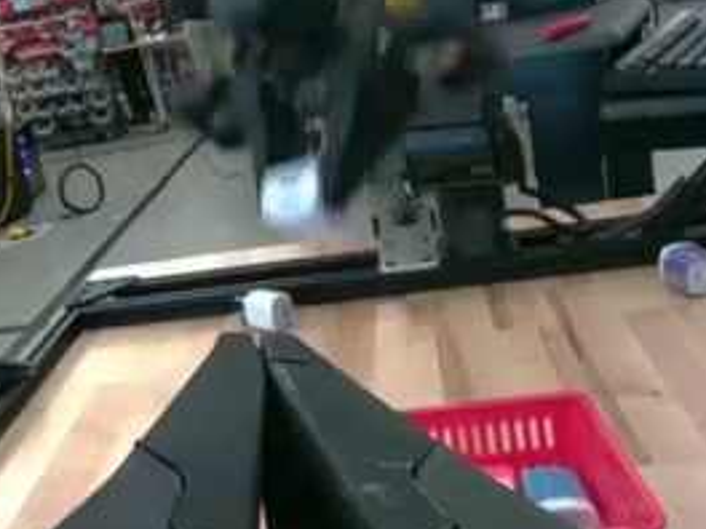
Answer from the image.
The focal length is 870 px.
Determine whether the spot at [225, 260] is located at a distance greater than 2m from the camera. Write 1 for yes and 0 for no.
0
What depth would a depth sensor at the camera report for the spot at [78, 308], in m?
Somewhere near 0.796m.
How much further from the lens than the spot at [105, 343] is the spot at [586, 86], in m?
By about 0.290m.
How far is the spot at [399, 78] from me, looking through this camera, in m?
It's 0.462m away.
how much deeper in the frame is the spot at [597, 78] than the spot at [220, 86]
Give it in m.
by 0.528m
